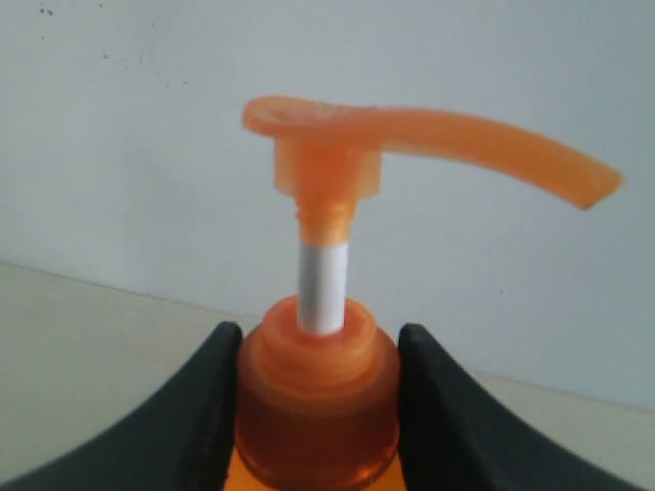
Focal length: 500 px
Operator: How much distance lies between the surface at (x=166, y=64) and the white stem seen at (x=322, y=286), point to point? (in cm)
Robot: about 44.0cm
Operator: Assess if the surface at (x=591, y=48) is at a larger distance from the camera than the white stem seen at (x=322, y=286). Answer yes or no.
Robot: yes
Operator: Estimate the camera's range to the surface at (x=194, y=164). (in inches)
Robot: about 20.2in
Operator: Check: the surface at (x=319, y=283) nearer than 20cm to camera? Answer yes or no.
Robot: yes
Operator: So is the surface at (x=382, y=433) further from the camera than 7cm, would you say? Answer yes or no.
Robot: yes
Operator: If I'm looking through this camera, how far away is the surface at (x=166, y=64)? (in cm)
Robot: about 47.5cm
